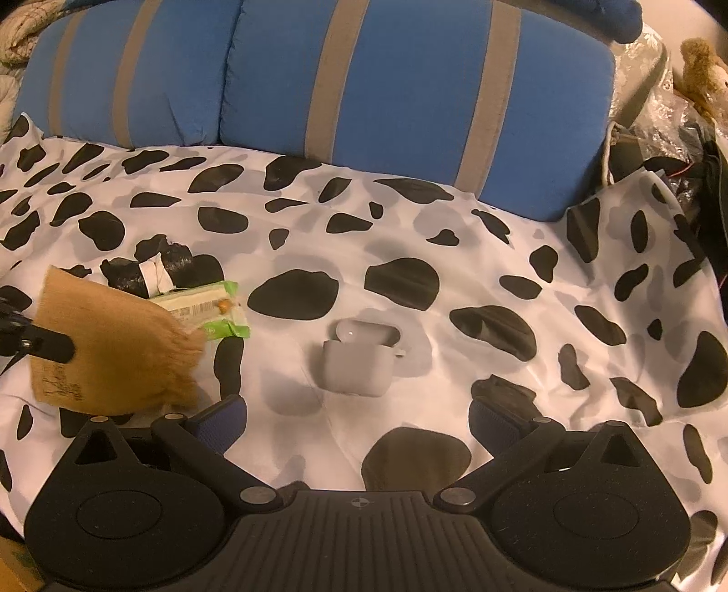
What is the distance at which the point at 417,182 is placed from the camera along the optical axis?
0.44 meters

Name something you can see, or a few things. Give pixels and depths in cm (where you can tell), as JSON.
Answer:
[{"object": "pouch", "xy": [109, 346]}, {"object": "grey earbud case", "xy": [357, 358], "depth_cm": 23.8}, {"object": "plush toy", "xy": [699, 68]}]

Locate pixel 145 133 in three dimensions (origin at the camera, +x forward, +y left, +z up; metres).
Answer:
(0.459, 0.381, 0.328)

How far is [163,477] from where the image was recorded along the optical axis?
0.182 ft

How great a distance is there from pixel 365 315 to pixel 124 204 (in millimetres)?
343

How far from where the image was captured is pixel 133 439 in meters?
0.07

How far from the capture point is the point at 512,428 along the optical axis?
0.09 meters

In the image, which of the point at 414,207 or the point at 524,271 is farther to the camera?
the point at 414,207

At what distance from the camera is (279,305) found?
0.972ft

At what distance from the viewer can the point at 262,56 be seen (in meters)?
0.38

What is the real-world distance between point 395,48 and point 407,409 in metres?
0.44

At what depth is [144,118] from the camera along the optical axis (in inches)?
17.10

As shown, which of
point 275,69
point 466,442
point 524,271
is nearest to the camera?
point 466,442

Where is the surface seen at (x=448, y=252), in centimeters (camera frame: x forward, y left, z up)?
(34.3, -9.3, 6.7)

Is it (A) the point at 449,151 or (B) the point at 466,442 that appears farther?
(A) the point at 449,151

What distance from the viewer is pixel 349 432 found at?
0.23 m

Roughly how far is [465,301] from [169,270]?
0.28 meters

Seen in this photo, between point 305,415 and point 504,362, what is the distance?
174 mm
